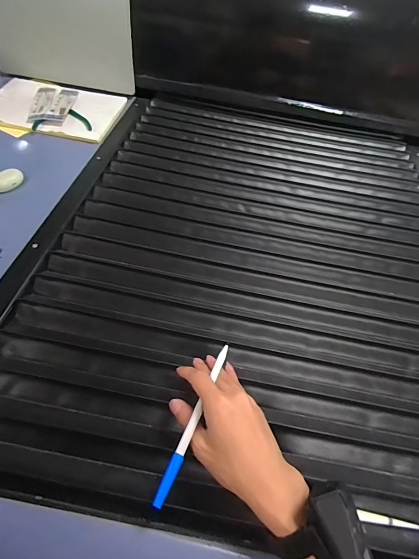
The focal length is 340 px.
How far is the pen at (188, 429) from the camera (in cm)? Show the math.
Edges: (228, 349), (154, 509)
Physical span across the view ~ 18.2 cm
Span in the image = sqrt((228 - 154)**2 + (509 - 349)**2) = 176 px
Depth = focal length * physical span / span in the image = 340 * 18.2 / 176 = 35.2 cm
